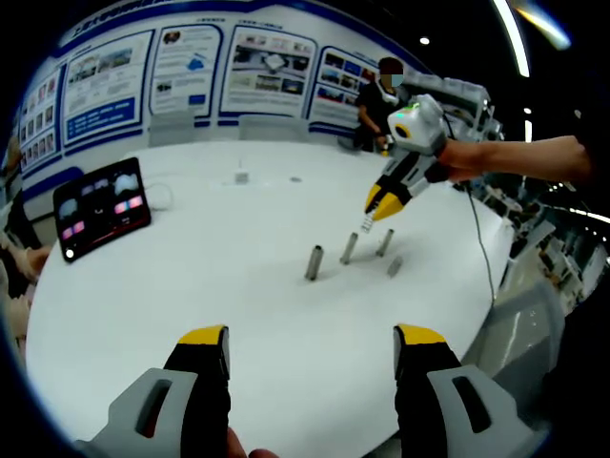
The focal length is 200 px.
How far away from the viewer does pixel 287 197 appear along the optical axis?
1.605 feet

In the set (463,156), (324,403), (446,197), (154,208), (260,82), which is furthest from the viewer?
(260,82)

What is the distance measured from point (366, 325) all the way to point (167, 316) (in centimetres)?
25.4

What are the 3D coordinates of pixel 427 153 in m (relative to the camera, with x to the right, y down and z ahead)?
(0.169, -0.114, 0.235)

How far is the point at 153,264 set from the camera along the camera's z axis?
0.786 feet

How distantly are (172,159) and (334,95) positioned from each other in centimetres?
218.2

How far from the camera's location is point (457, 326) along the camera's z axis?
245mm

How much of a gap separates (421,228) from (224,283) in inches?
20.06

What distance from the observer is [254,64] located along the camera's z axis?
145.1cm

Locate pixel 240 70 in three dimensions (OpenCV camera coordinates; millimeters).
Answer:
(-671, -1623, 1437)

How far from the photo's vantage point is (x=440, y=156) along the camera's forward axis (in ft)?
0.752

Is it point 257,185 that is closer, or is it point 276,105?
point 257,185

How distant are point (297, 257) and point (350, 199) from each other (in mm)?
298

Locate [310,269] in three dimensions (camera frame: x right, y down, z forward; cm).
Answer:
(0.3, 4.9, 27.7)

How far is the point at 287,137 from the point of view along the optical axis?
3.597 ft

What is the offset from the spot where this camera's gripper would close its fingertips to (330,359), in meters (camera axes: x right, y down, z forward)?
(0.021, 0.081, 0.079)

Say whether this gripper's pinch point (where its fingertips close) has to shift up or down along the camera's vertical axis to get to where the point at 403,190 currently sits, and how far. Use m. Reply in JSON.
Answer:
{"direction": "up", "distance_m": 0.119}

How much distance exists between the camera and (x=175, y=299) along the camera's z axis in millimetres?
210

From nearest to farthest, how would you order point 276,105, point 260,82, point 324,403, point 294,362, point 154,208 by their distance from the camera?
point 324,403 < point 294,362 < point 154,208 < point 260,82 < point 276,105

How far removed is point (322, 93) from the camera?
78.03 inches

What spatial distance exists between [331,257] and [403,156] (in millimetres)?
204

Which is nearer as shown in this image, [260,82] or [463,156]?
[463,156]

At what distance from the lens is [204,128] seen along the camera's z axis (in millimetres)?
1672

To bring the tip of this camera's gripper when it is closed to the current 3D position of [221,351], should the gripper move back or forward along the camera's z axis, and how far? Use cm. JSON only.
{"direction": "back", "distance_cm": 4.0}

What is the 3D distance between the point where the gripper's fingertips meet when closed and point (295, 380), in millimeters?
107

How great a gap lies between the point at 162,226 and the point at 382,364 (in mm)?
419
